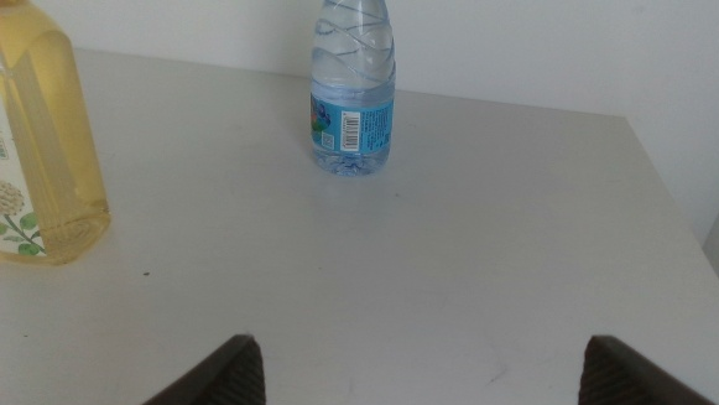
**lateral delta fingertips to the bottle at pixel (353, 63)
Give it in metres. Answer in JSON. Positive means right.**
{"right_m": -0.037}

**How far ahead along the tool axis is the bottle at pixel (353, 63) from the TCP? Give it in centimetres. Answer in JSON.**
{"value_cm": 31.0}

